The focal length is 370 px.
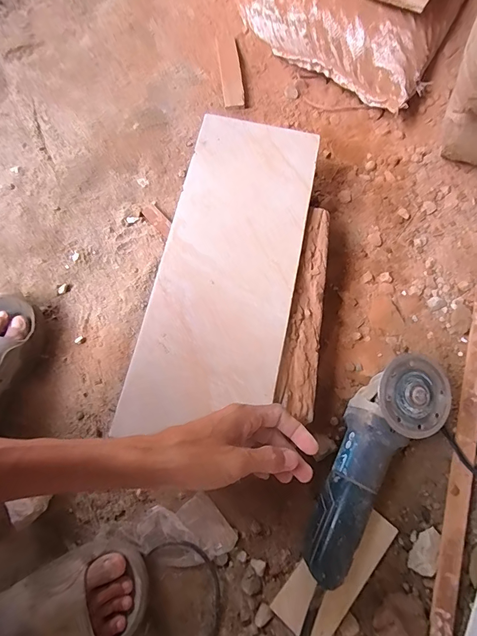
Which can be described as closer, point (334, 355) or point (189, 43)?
point (334, 355)

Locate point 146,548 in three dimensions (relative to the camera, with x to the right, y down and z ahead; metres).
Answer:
(-0.122, 0.306, 0.491)

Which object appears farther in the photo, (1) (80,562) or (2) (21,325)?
(2) (21,325)

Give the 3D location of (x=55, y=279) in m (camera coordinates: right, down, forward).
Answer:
(-0.298, -0.063, 0.602)

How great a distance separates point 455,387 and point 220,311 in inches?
14.16

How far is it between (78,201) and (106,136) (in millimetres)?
149

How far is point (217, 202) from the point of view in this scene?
539 mm

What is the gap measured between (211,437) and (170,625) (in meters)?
0.332

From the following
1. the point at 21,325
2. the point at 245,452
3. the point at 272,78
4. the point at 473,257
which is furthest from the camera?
the point at 272,78

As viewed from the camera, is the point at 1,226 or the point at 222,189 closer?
the point at 222,189

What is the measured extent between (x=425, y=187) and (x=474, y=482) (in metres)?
0.471

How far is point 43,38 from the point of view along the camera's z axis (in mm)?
790

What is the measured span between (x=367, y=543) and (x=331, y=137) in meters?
0.676

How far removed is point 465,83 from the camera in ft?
1.522

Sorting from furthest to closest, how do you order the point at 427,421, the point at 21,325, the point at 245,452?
1. the point at 21,325
2. the point at 427,421
3. the point at 245,452

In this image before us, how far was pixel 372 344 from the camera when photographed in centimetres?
56.6

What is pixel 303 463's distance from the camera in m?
0.373

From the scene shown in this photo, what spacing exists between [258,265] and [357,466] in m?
0.287

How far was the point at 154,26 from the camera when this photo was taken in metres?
0.811

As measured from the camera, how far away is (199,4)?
81.5cm

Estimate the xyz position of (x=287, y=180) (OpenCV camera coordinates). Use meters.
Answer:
(0.074, -0.205, 0.551)

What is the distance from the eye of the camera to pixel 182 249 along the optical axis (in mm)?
518

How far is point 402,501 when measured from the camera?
50.5cm
